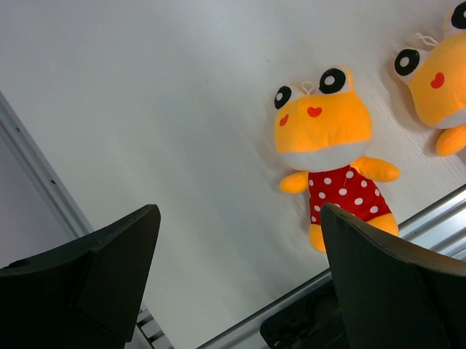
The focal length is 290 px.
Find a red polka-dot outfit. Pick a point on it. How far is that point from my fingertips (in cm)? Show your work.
Where the fingertips would meet: at (238, 211), depth ≈ 14.9 cm
Red polka-dot outfit: at (342, 187), depth ≈ 30.9 cm
Ahead = object depth − fingertip depth = 30.9 − 14.9 = 16.0 cm
Right of the fingertips ≈ 11.4 cm
Down from the fingertips ≈ -0.6 cm
Straight-line distance = √(ahead² + right² + down²) = √(16.0² + 11.4² + (-0.6)²) = 19.7 cm
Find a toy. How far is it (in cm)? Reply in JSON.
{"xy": [324, 126], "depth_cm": 28.6}
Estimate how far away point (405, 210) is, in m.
0.363
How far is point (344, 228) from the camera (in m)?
0.114
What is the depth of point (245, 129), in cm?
38.7
